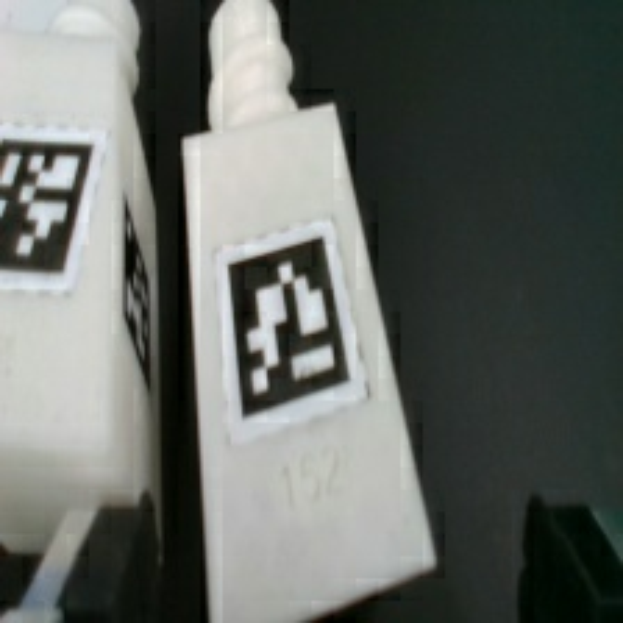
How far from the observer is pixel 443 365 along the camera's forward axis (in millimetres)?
120

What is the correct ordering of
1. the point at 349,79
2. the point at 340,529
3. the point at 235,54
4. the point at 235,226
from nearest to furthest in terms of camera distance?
the point at 340,529, the point at 235,226, the point at 235,54, the point at 349,79

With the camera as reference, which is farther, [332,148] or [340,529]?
[332,148]

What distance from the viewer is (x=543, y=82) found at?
0.528 feet

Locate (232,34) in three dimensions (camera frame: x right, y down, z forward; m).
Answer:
(-0.023, -0.041, 0.118)

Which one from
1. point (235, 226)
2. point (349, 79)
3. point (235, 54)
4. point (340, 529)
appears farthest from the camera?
point (349, 79)

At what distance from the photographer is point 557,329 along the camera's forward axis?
12.5 cm

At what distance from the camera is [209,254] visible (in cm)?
9.0

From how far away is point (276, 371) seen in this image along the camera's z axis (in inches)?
3.19

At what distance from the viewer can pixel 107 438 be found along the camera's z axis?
0.078 meters

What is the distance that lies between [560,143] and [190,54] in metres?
0.131

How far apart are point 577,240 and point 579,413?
3.5 centimetres

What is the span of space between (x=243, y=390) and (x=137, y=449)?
29 millimetres

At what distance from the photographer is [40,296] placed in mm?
85

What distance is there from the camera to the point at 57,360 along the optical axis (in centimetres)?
8.1

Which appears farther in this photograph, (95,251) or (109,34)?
(109,34)

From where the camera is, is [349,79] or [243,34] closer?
[243,34]

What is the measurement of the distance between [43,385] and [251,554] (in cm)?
4.2

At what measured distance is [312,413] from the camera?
78 mm

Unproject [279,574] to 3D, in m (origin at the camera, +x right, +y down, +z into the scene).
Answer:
(-0.006, 0.024, 0.069)

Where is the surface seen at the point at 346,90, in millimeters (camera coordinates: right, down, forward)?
(11, -43, 157)

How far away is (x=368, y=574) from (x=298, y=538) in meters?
0.011

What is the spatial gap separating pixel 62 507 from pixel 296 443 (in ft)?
0.158
